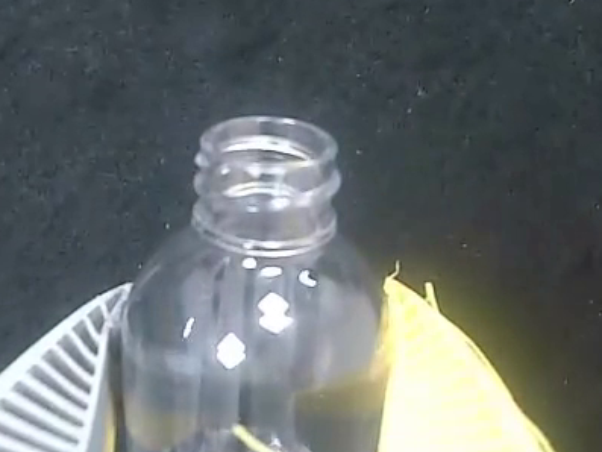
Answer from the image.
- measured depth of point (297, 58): 19.6 centimetres.
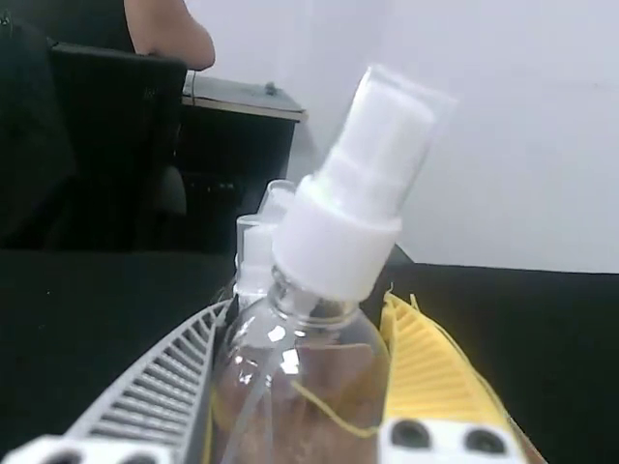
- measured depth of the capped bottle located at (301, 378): 9.7 centimetres.
